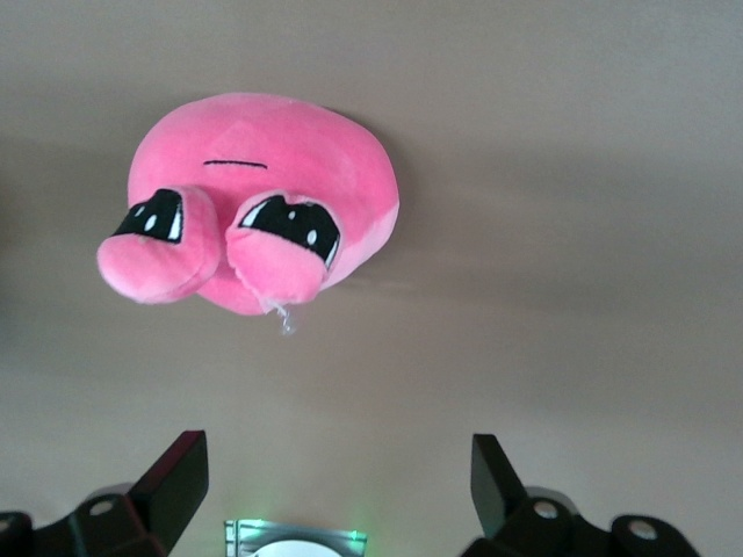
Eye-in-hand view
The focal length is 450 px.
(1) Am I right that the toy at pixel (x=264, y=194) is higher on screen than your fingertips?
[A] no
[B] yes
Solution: [B]
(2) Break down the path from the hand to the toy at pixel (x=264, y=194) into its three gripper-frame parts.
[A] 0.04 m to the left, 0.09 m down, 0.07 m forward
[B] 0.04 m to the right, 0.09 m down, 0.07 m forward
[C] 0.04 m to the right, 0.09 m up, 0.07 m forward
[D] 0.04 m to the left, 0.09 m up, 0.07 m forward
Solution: [D]
